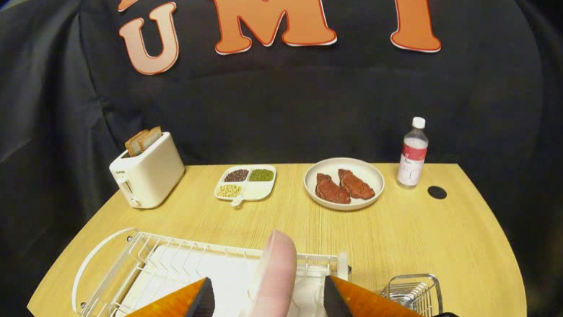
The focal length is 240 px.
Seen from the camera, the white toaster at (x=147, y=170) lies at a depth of 19.7in.
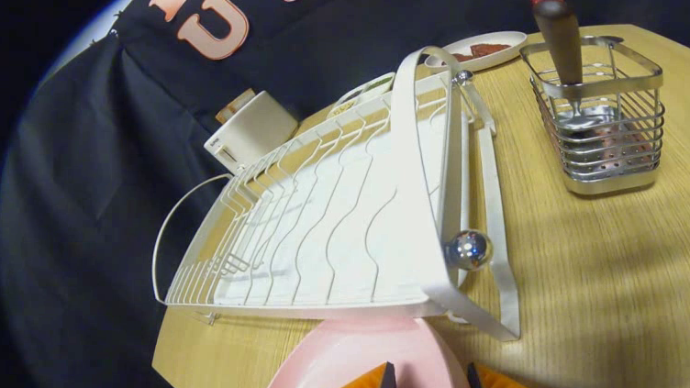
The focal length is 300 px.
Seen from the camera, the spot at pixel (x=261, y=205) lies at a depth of 18.4in.
